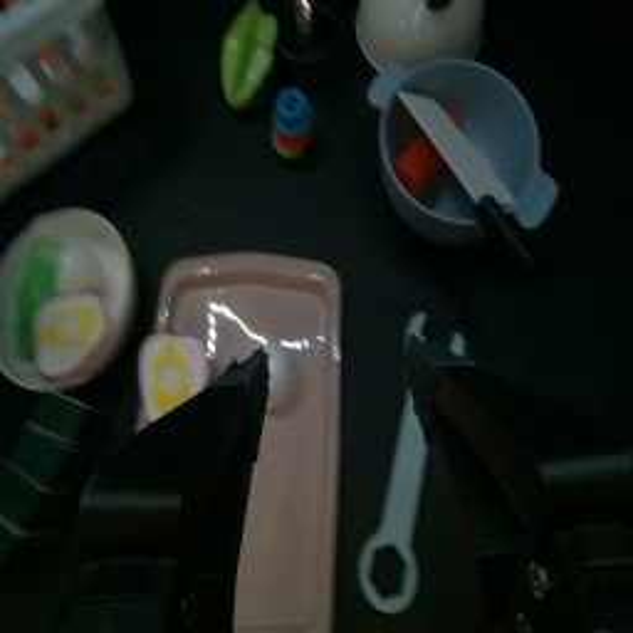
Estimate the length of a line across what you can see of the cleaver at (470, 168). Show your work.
Actual span ~ 15.3 cm
Opposite edges: (424, 97), (533, 265)
Span in the image = sqrt((533 - 424)**2 + (265 - 97)**2) = 200 px
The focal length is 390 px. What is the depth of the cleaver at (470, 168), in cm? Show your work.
Distance = focal length * actual span / span in the image = 390 * 15.3 / 200 = 29.8 cm
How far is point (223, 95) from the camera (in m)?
0.421
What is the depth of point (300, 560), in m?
0.285
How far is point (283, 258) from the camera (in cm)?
34.6
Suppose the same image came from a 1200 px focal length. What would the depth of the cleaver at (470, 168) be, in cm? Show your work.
Distance = focal length * actual span / span in the image = 1200 * 15.3 / 200 = 91.8 cm
